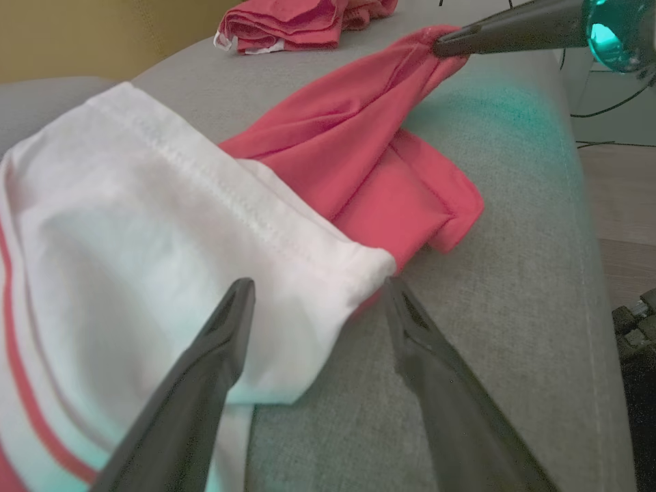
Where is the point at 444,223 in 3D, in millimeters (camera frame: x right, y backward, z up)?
(45, -130, 8)

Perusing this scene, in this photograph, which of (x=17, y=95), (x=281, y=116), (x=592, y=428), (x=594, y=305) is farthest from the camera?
(x=17, y=95)

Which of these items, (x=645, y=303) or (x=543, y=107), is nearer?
(x=543, y=107)

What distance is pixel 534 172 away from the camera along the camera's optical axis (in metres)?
0.18

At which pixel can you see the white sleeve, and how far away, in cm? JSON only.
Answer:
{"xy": [152, 225], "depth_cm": 11.0}

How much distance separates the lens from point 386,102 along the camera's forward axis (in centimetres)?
17.5

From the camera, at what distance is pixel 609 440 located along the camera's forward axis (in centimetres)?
9.6

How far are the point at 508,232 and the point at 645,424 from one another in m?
0.27

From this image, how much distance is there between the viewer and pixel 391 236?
13.1cm

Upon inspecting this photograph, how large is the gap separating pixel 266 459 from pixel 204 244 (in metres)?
0.07

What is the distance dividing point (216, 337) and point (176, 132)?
3.37 inches

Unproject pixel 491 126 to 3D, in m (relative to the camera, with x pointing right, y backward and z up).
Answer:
(0.101, -0.210, 0.073)

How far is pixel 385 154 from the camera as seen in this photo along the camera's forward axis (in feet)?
0.54

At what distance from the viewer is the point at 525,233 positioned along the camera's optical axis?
5.96 inches

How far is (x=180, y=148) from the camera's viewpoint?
0.12 m

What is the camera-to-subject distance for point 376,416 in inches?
3.81

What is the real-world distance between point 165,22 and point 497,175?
0.64 meters

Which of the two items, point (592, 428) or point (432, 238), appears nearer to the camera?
point (592, 428)
